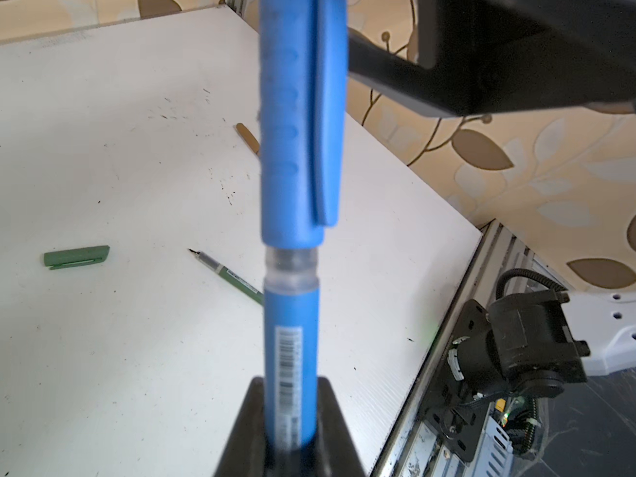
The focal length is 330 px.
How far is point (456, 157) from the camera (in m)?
0.634
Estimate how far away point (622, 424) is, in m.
0.463
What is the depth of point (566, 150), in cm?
52.2
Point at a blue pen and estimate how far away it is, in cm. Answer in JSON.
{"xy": [302, 21], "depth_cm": 5.4}
